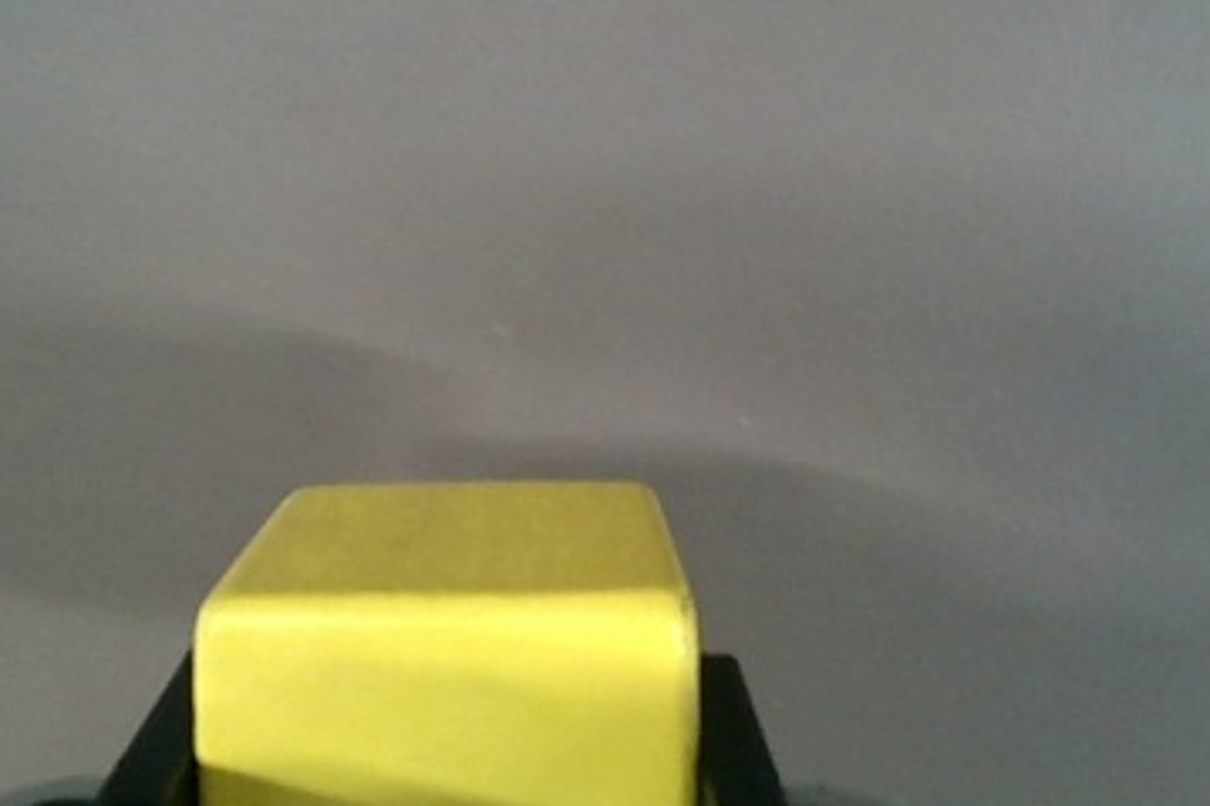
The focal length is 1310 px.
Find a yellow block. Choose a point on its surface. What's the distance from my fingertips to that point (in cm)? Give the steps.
Where the fingertips would meet: at (472, 726), depth ≈ 16.4 cm
Yellow block: at (449, 669), depth ≈ 12.8 cm
Forward = object depth - fingertip depth = 12.8 - 16.4 = -3.6 cm
Right of the fingertips ≈ 0.0 cm
Down from the fingertips ≈ -1.9 cm
Total distance = sqrt(forward^2 + right^2 + down^2) = sqrt((-3.6)^2 + 0.0^2 + (-1.9)^2) = 4.1 cm
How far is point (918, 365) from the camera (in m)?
0.223
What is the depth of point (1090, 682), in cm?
23.5
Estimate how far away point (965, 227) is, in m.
0.218
